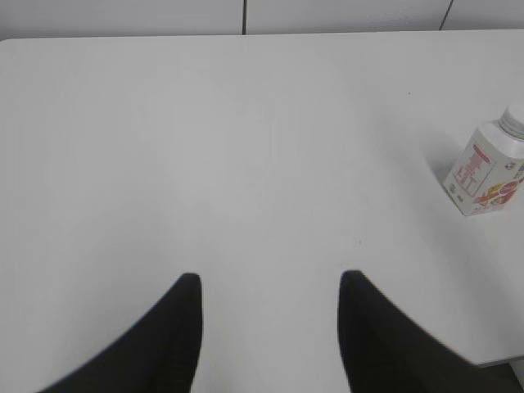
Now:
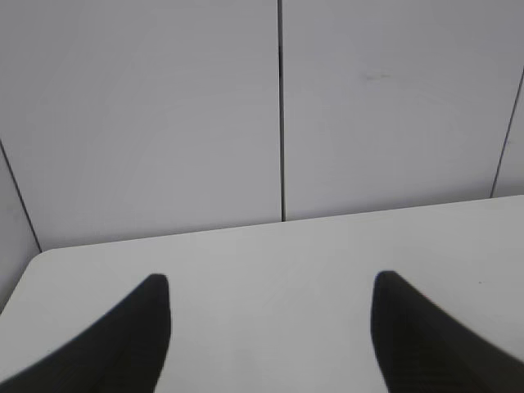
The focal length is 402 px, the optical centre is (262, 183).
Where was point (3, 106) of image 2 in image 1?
out of view
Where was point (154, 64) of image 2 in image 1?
out of view
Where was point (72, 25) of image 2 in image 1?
out of view
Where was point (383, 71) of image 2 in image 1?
out of view
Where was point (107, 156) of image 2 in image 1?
out of view
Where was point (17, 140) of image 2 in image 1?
out of view
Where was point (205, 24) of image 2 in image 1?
out of view
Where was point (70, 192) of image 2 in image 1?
out of view
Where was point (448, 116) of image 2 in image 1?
out of view
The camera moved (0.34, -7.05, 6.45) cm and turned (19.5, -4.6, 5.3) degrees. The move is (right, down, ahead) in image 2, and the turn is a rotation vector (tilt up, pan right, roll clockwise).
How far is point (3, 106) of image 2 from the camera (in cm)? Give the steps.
Match in image 1: out of view, so can't triangulate
Depth ≈ 54.2 cm
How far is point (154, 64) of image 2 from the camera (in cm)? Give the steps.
Match in image 1: out of view, so can't triangulate
Depth ≈ 53.8 cm
